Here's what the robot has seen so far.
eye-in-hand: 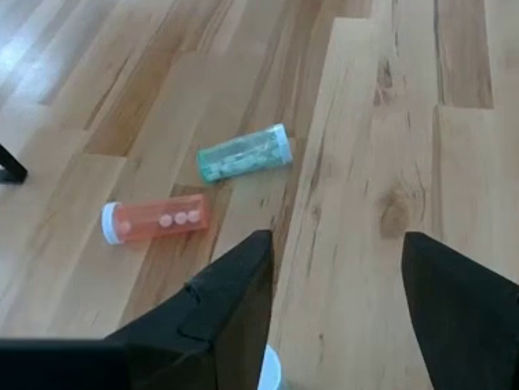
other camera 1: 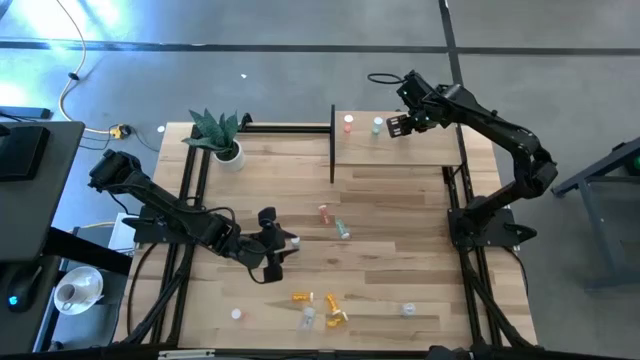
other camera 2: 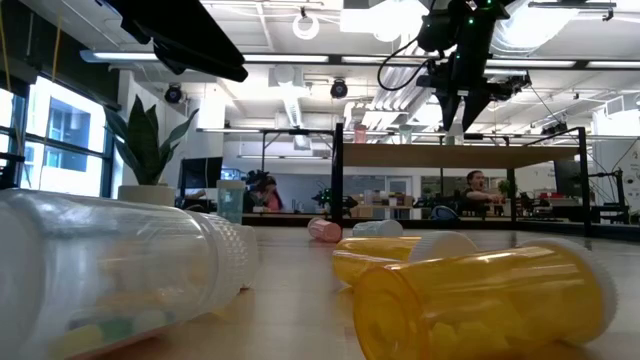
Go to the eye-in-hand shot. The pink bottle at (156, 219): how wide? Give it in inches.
0.9
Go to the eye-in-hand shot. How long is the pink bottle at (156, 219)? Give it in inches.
2.5
